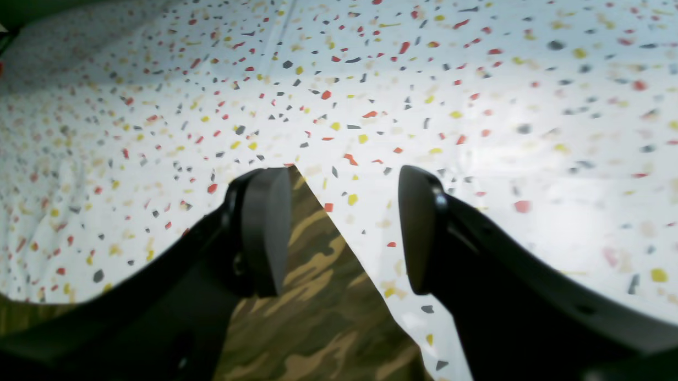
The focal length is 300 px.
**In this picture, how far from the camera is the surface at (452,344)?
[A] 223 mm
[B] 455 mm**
A

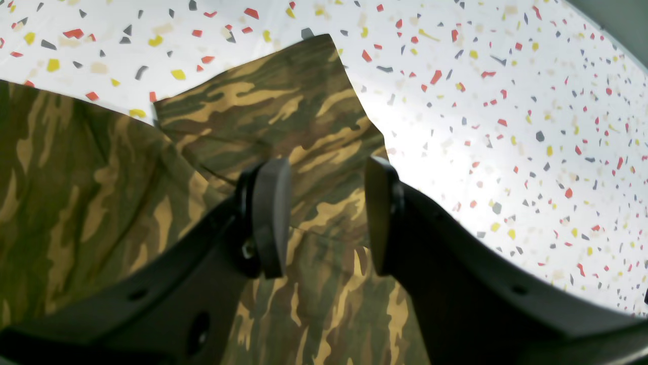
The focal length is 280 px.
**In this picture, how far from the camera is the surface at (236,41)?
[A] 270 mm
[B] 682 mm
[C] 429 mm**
A

